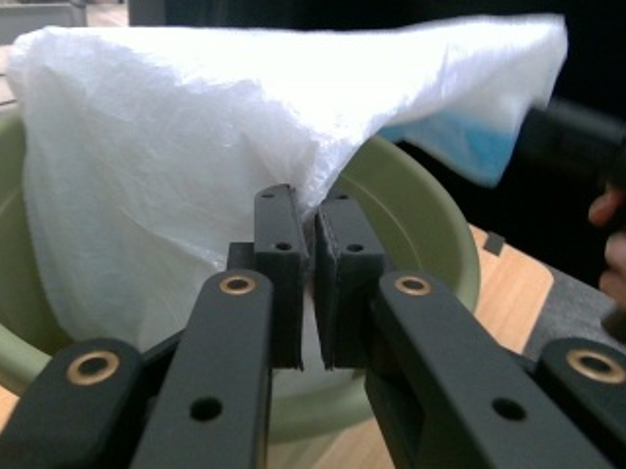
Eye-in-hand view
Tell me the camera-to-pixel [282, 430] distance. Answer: About 105 mm
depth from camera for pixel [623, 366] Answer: About 65 mm
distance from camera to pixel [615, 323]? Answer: About 255 mm
